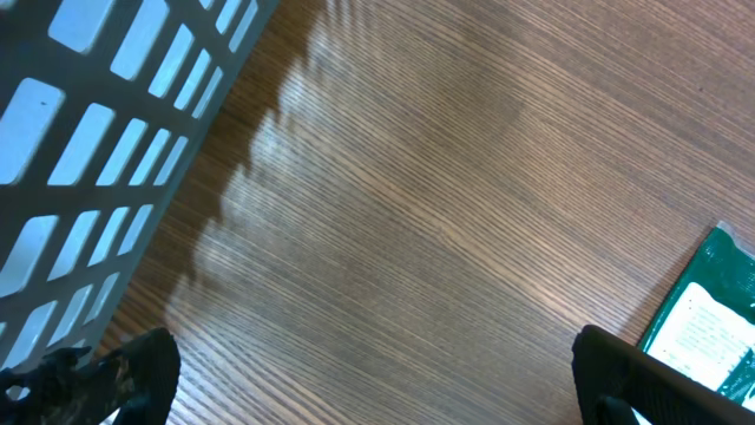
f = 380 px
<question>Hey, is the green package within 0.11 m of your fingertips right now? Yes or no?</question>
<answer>no</answer>
